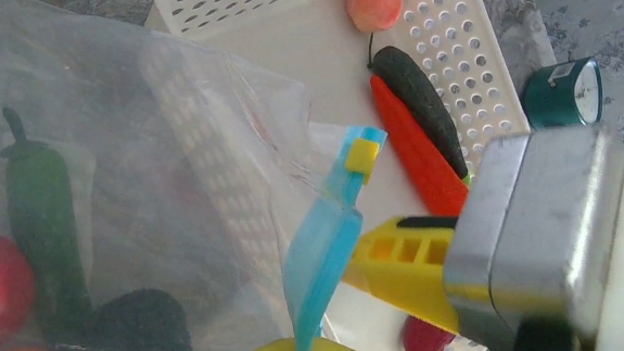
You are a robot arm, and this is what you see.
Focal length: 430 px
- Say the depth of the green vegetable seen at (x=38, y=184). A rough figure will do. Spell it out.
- twenty-three centimetres
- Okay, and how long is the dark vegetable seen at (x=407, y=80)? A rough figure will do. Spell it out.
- eleven centimetres
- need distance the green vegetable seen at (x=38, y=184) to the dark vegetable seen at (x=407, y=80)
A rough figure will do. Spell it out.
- twenty-eight centimetres
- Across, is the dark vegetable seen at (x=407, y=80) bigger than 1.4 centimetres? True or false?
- true
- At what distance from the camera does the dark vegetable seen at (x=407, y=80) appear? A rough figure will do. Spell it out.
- thirty-five centimetres
